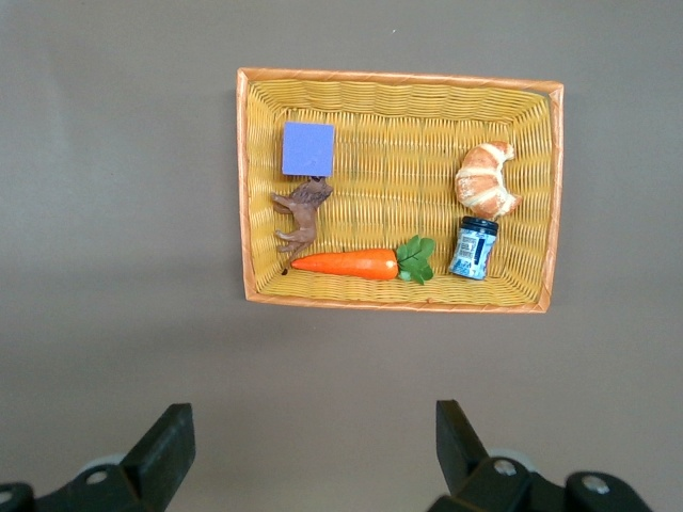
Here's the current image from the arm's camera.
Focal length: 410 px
The overall length of the small can works out to 3.1 in.
The distance between the camera and the yellow basket comes out to 21.7 in.
The true width of the yellow basket is 15.5 in.
The distance between the camera and the croissant comes out to 20.5 in.
To fit around the small can, the fingers should spread 1.6 in.
